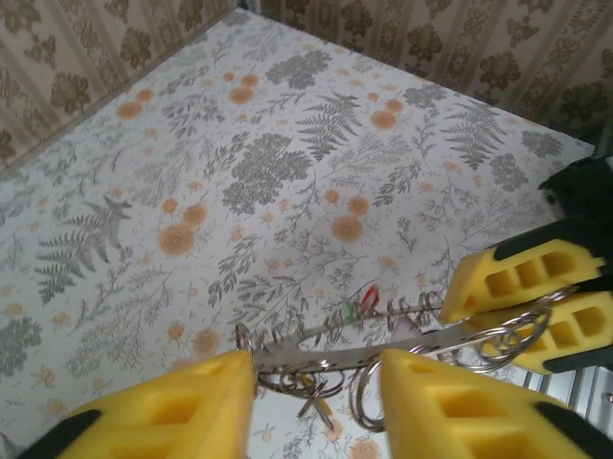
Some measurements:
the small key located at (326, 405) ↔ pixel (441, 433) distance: 36 cm
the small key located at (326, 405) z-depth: 38 cm
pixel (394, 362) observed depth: 8 cm
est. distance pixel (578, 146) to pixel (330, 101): 40 cm
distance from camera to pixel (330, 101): 62 cm
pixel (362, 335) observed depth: 42 cm
